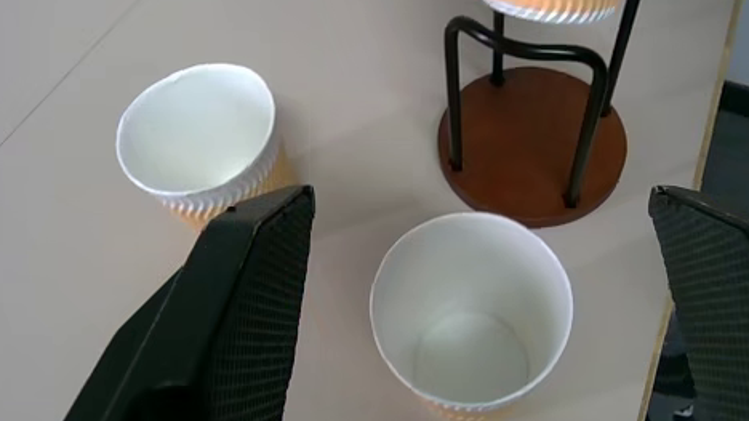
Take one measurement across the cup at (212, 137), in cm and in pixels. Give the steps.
True span ≈ 7.1 cm
Opposite edges: (129, 176), (274, 109)
Apparent span = √((274 - 129)² + (176 - 109)²) = 160 px
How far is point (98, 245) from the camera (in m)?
0.354
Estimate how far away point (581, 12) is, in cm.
24.9
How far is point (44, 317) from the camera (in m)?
0.333
